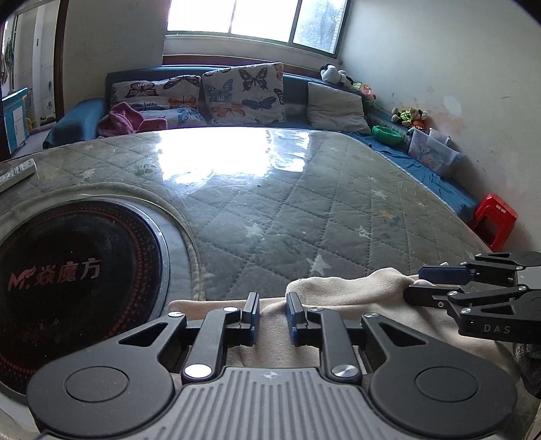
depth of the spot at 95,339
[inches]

5.4 in.

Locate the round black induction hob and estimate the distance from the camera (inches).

68,281, 6.4 in

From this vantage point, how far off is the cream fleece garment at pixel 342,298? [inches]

7.1 in.

